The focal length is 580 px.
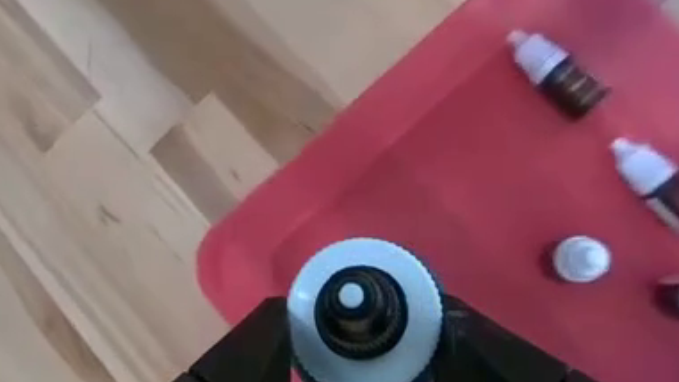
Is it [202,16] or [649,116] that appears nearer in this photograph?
[649,116]

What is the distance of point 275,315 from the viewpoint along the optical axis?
95 millimetres

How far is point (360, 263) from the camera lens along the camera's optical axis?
4.10 inches

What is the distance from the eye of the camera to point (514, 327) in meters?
0.259

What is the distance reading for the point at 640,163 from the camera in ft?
0.810

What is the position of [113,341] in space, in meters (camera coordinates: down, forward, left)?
(0.076, 0.282, 0.114)

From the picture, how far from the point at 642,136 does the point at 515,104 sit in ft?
0.181

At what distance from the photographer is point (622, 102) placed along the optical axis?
10.23 inches

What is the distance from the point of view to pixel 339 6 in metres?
0.289

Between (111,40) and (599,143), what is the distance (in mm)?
246

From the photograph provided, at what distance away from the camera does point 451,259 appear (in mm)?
266

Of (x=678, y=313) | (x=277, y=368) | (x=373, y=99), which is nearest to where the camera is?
(x=277, y=368)

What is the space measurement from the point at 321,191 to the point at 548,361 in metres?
0.200

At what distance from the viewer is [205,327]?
0.909 ft

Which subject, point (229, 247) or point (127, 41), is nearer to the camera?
point (229, 247)

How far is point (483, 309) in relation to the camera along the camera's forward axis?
0.859ft

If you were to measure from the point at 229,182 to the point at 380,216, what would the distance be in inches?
3.01

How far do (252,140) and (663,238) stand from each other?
192 mm

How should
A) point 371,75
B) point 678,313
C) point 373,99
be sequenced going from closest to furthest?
point 373,99
point 678,313
point 371,75

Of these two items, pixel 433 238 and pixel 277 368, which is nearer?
pixel 277 368

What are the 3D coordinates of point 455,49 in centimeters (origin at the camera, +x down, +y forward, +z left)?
(-6.0, 25.4, -4.9)

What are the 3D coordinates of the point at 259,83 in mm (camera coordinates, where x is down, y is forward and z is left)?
(-53, 289, 40)

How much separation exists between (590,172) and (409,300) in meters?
0.194
